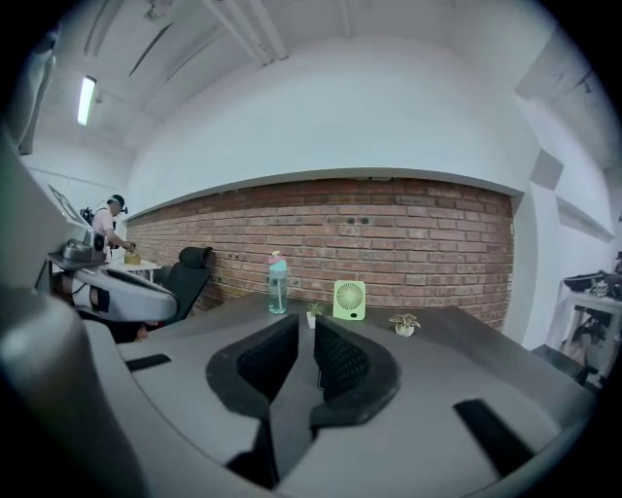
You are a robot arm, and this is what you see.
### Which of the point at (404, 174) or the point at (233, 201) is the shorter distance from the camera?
point at (404, 174)

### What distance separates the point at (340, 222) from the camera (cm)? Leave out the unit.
76.6

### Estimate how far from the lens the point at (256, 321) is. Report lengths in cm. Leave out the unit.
53.0

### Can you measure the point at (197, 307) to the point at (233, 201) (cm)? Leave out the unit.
99.1

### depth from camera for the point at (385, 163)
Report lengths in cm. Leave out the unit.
58.2

